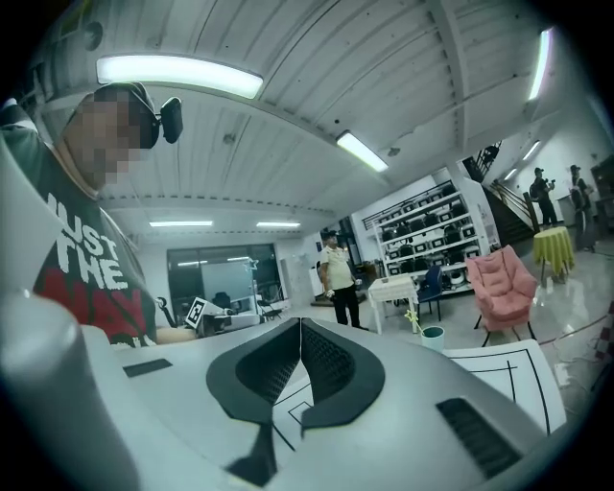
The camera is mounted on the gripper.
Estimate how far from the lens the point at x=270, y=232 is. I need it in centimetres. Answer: 517.9 centimetres
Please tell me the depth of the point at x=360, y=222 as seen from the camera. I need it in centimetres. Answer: 793.2 centimetres
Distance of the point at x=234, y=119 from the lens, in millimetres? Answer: 1184 millimetres
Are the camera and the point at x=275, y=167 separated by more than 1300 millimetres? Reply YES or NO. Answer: YES
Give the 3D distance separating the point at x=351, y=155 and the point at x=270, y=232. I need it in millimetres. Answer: 3929 millimetres
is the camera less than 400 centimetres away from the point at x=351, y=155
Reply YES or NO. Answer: YES
